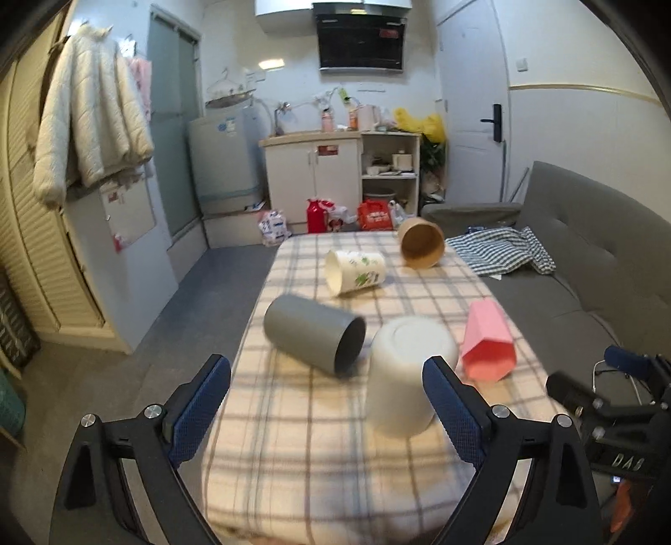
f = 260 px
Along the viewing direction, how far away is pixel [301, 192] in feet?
Estimated at 6.2 ft.

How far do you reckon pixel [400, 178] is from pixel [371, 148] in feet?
Looks like 1.2 ft.

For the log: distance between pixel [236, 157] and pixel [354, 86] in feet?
Best guess: 4.0 ft.

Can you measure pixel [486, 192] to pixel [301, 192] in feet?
Estimated: 4.5 ft.

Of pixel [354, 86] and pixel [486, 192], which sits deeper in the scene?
pixel [354, 86]

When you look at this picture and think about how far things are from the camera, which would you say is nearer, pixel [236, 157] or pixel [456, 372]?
Pixel [456, 372] is nearer.

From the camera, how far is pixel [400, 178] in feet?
6.6 ft from the camera.

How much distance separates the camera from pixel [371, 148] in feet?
It's about 6.3 ft away.

